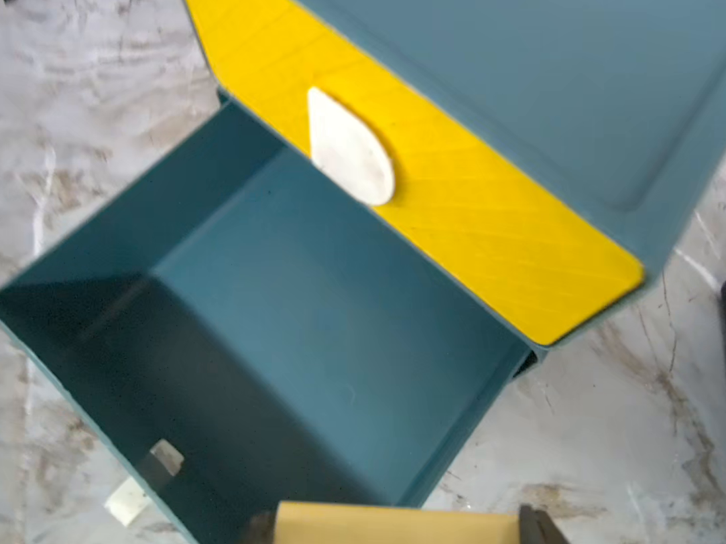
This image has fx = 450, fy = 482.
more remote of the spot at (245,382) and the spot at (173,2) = The spot at (173,2)
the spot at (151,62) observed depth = 0.424m
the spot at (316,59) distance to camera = 0.145m
